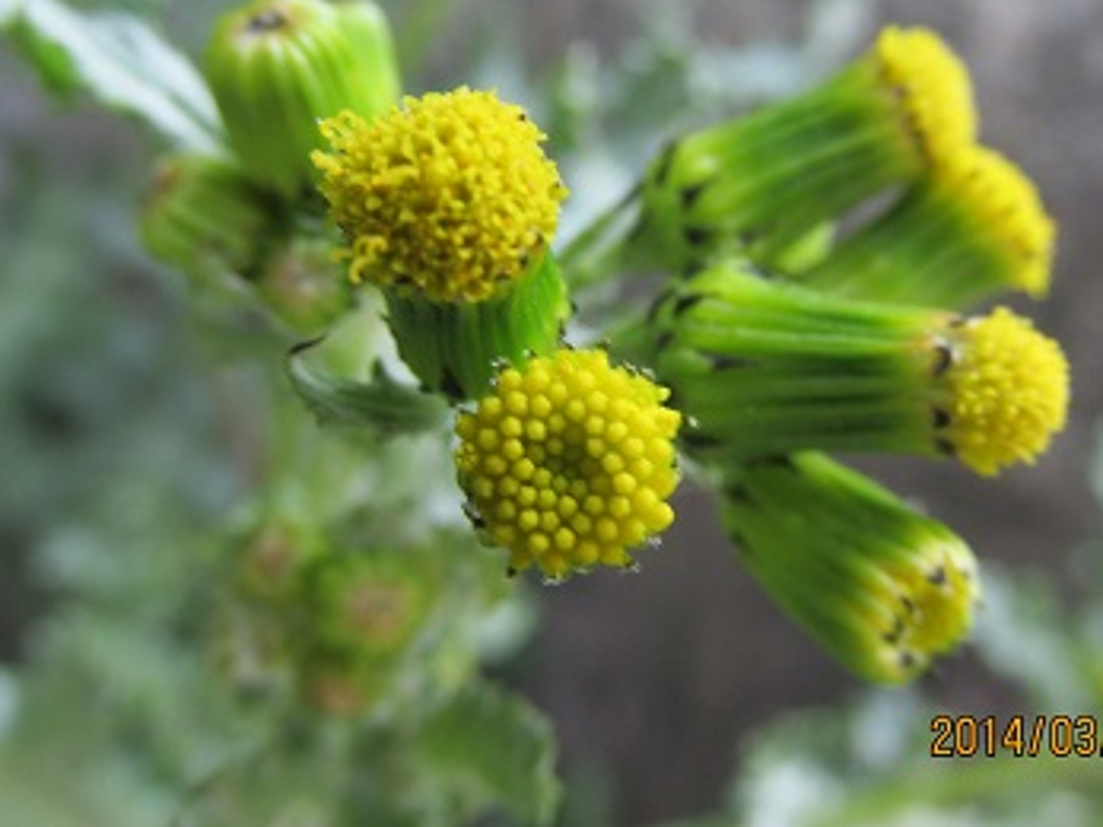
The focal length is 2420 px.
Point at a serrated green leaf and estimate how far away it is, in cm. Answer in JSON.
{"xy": [494, 752], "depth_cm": 6.5}
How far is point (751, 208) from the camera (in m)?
0.06
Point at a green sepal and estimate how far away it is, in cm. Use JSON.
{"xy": [796, 367], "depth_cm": 5.9}
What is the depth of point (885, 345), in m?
0.06
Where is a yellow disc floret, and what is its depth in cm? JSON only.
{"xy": [440, 195], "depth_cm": 5.4}
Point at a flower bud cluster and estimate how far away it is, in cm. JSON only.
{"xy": [732, 322], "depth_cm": 6.0}
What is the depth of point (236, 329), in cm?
6.8
